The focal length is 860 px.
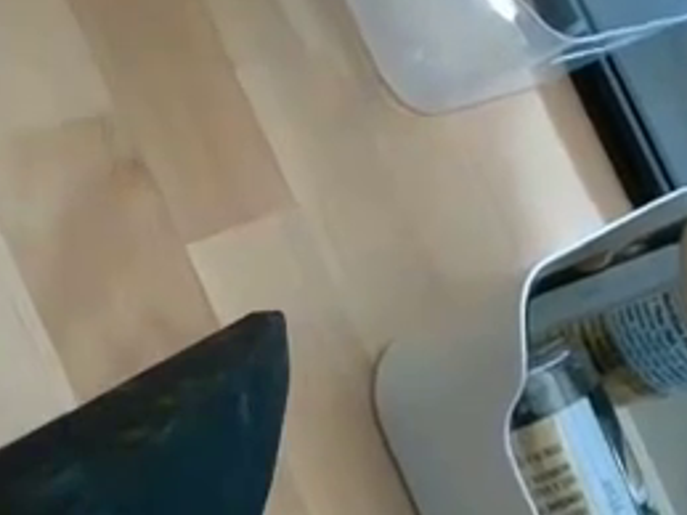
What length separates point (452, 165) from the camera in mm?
356

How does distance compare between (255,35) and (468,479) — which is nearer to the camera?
(468,479)

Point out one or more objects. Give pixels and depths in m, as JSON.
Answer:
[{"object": "white tray", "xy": [454, 428], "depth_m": 0.269}]

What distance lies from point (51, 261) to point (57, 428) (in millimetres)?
184

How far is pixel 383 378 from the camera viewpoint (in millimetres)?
303

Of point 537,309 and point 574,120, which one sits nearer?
point 537,309

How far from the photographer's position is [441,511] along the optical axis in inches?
11.14

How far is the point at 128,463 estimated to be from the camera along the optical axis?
72 millimetres

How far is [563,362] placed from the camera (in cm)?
26.9

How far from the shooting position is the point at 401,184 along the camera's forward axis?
33.7 cm

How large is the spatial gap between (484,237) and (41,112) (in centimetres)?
17.2

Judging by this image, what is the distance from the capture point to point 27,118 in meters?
0.264

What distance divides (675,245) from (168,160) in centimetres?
16.7

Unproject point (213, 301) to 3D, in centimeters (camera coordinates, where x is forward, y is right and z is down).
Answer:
(27.7, -3.9, 1.3)

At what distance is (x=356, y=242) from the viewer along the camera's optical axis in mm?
315

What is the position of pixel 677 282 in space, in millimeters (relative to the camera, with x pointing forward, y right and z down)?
(272, 110, 8)

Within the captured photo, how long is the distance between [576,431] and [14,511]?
0.213 meters

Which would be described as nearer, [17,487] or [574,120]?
[17,487]
